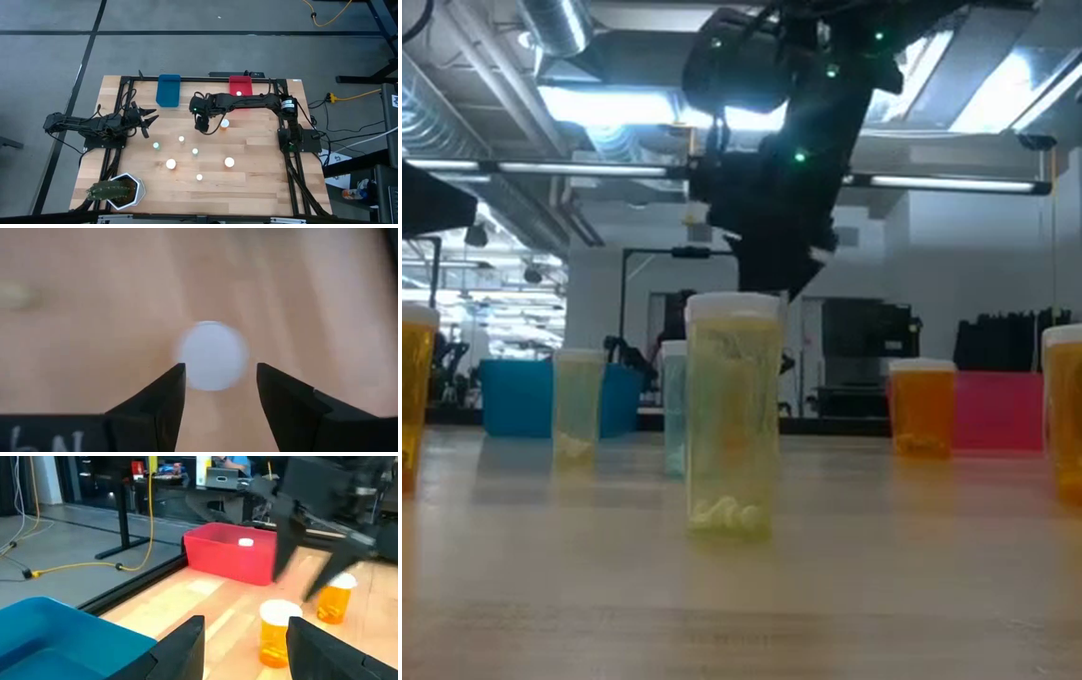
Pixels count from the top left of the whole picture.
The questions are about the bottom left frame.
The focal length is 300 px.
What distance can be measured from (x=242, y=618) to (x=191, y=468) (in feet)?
7.55

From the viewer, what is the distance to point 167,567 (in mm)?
573

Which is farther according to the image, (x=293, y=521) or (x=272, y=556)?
(x=272, y=556)

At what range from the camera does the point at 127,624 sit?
1.362ft

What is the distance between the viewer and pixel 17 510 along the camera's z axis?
4020mm

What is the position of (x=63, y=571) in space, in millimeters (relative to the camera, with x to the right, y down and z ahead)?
(-1168, 31, 2671)

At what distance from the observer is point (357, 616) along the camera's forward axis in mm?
438

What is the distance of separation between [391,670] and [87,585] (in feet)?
8.31

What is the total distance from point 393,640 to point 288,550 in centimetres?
21.2

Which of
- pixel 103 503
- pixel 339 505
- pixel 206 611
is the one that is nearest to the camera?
pixel 339 505

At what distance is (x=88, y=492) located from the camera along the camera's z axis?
4500 mm

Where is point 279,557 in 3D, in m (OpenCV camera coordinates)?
(0.088, -0.012, 0.322)

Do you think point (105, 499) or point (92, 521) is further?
point (105, 499)

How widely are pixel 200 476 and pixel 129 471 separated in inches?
25.84

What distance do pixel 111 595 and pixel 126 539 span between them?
9.276 feet

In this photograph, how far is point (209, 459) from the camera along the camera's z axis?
7.432 ft

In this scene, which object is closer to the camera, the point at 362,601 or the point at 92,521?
the point at 362,601

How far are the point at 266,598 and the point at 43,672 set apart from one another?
0.33 metres

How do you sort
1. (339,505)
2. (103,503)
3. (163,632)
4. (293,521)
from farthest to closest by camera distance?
(103,503) > (163,632) > (293,521) > (339,505)

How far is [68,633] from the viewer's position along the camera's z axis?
33.7 cm

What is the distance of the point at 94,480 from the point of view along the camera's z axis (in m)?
2.69

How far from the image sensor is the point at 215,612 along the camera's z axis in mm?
444

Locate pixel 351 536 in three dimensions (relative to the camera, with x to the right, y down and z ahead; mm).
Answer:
(139, -29, 265)
